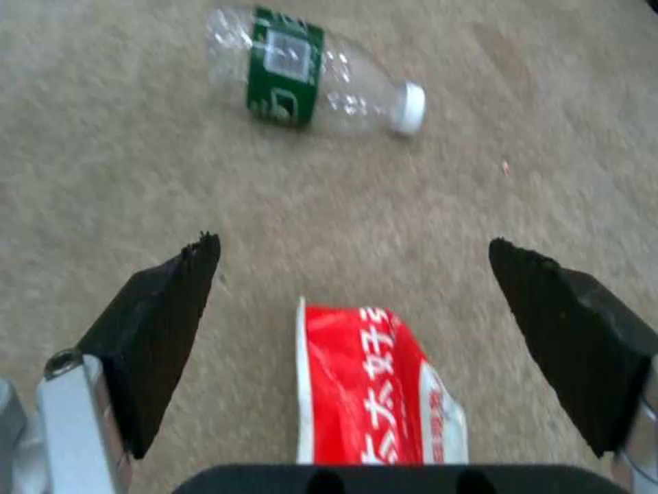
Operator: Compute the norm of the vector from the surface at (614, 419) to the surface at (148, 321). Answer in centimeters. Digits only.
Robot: 10.8
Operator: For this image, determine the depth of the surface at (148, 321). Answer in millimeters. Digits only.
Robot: 77
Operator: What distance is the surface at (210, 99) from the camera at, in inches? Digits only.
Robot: 11.4
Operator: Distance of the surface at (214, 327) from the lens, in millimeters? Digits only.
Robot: 207
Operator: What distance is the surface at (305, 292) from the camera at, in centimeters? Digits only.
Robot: 22.8
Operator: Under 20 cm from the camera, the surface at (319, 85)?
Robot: Nope.
